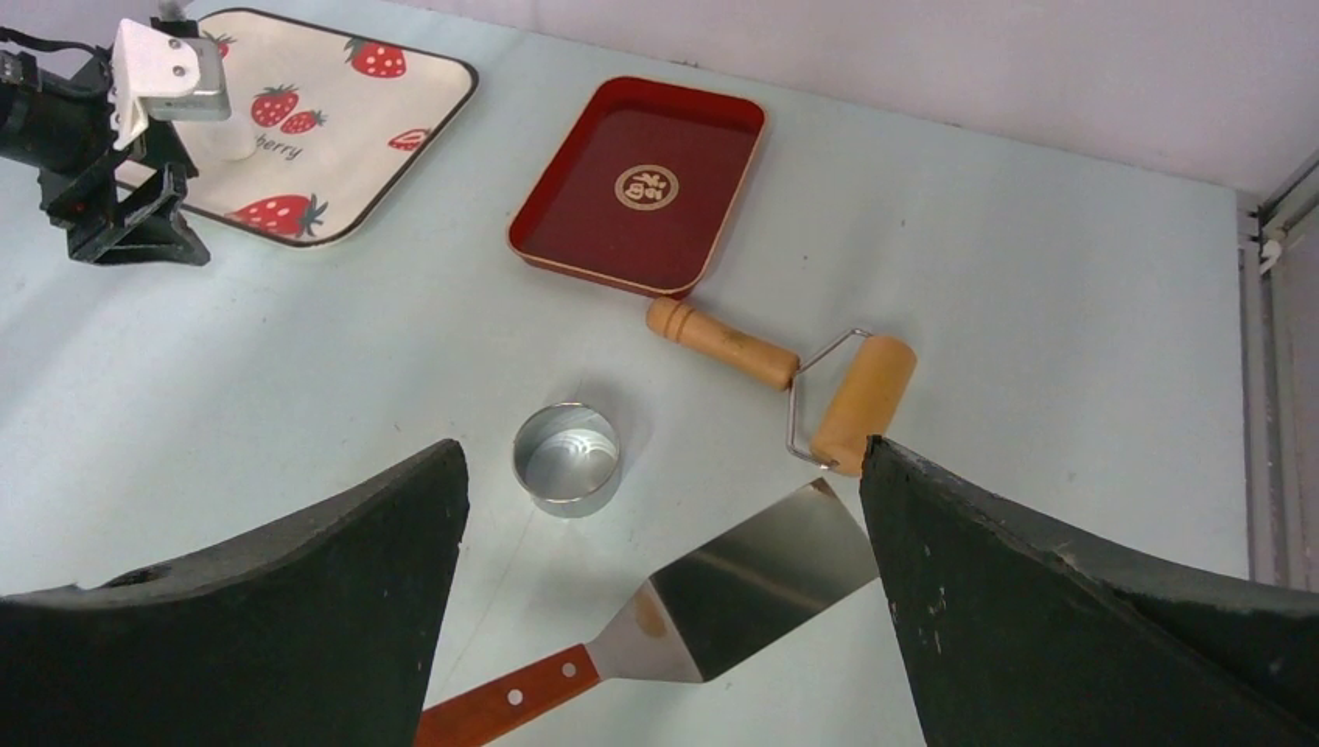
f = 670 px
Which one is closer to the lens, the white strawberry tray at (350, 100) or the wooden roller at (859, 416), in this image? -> The wooden roller.
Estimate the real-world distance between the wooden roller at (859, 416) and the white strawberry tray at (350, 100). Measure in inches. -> 22.9 in.
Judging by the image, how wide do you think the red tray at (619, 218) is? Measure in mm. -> 167 mm.
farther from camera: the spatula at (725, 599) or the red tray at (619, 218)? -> The red tray.
